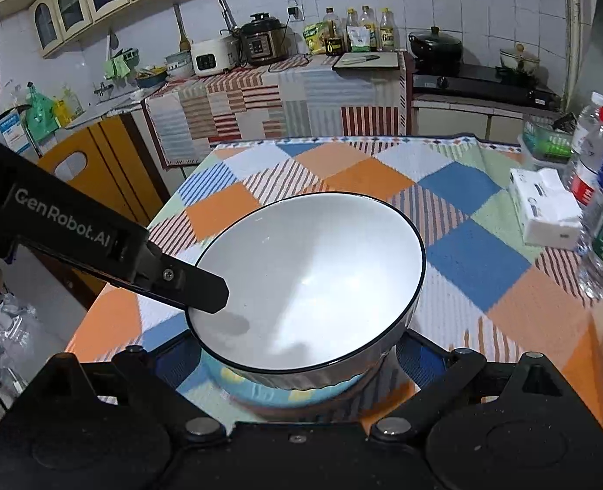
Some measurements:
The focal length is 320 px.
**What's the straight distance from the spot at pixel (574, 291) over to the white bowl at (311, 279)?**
0.388 m

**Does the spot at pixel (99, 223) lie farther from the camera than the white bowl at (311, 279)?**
nope

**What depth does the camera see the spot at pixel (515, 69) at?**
1.097 m

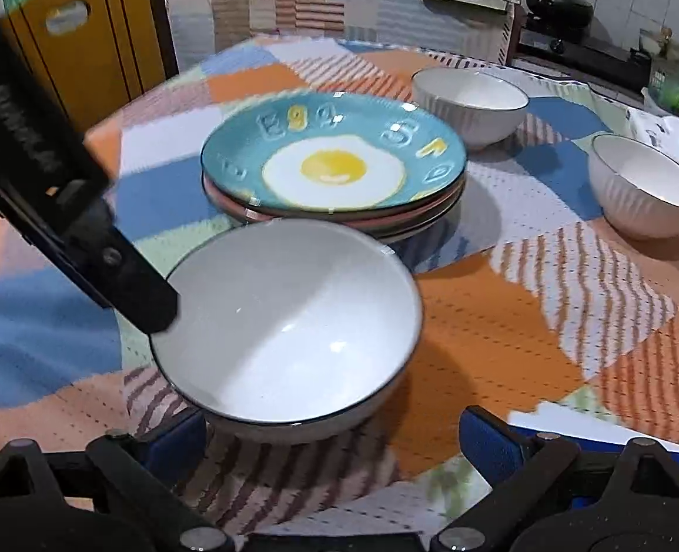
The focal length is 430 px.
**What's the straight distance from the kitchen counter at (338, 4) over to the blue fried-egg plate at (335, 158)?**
1.278 m

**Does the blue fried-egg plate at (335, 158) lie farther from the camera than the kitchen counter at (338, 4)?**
nope

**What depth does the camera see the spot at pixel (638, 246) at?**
0.321 m

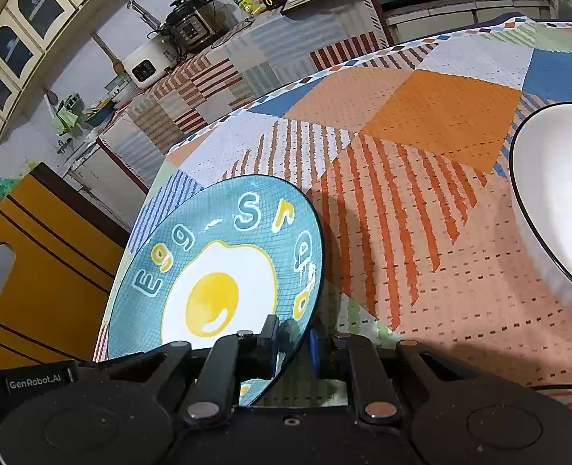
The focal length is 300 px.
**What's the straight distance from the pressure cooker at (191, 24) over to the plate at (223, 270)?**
1.296 m

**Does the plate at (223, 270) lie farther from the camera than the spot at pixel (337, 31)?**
nope

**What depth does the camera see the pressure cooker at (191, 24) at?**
1.036 m

